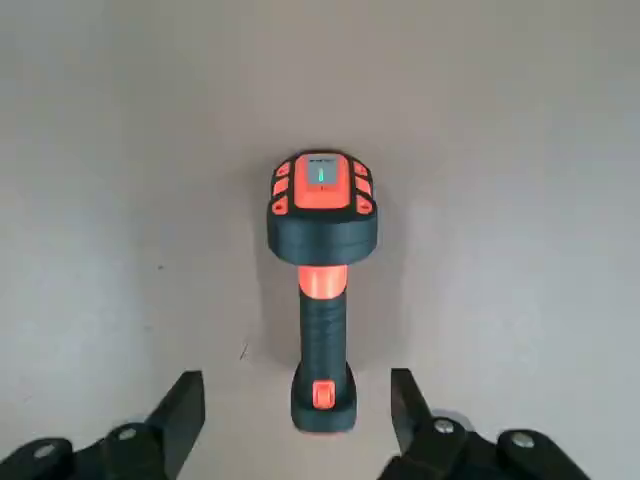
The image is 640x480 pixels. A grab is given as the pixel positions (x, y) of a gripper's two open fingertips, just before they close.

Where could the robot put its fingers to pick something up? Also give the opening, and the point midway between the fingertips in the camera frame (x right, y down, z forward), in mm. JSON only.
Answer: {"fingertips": [[251, 206], [392, 206]], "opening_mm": 89, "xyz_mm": [0, -23, 246]}

